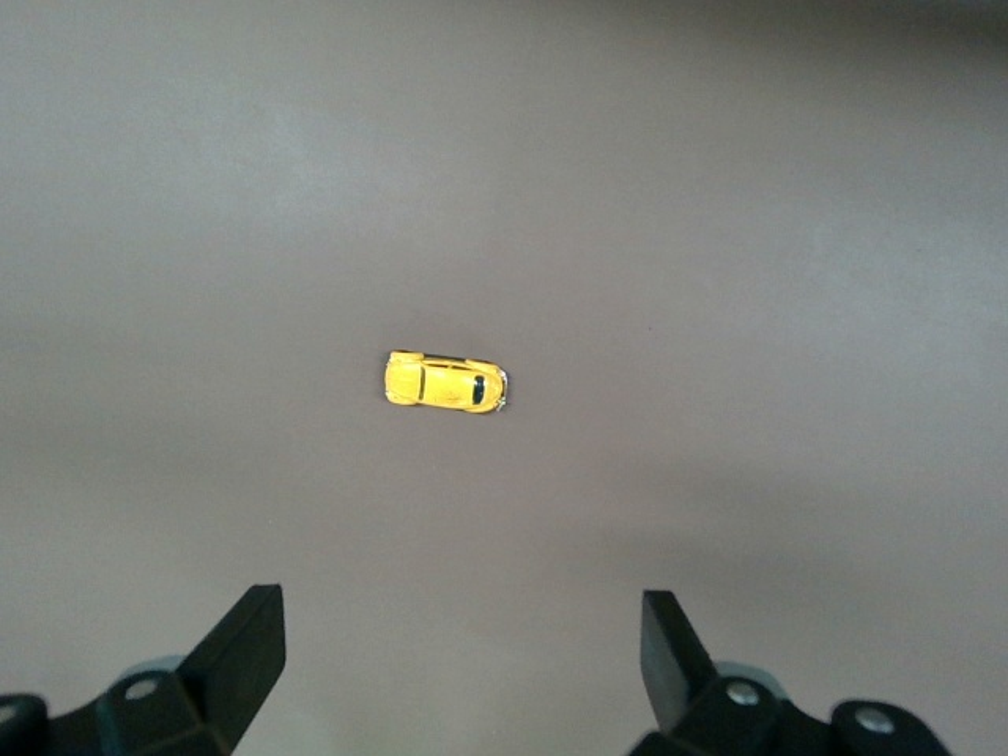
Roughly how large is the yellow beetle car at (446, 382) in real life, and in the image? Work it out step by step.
True span ~ 10.9 cm
Opposite edges: (384, 376), (506, 389)
Span in the image = sqrt((506 - 384)**2 + (389 - 376)**2) = 123 px
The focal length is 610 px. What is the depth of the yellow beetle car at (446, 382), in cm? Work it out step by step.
Depth = focal length * true span / span in the image = 610 * 10.9 / 123 = 54.1 cm
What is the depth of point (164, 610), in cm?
61.1
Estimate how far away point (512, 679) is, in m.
0.607
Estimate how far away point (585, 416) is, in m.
0.564
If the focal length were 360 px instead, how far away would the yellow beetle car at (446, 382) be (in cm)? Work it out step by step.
Depth = focal length * true span / span in the image = 360 * 10.9 / 123 = 31.9 cm
